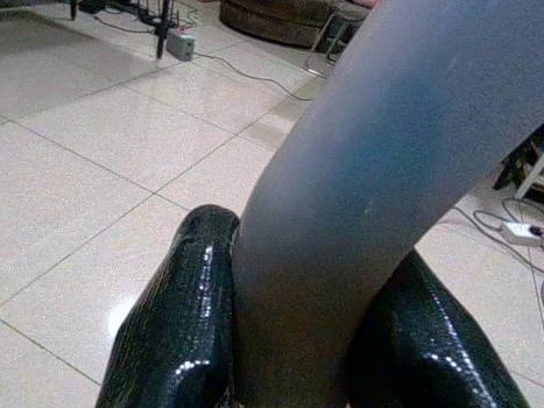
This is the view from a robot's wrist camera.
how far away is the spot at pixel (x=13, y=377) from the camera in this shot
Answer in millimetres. 718 mm from the camera.
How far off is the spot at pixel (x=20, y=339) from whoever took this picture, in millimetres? About 767 mm from the camera.
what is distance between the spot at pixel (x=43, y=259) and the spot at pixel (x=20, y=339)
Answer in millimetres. roughly 186 mm
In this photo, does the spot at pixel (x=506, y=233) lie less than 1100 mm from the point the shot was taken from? No.
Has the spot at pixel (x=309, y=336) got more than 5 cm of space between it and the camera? Yes.
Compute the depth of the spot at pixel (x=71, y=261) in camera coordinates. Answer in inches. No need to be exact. The camera is 36 in from the spot at pixel (x=71, y=261).
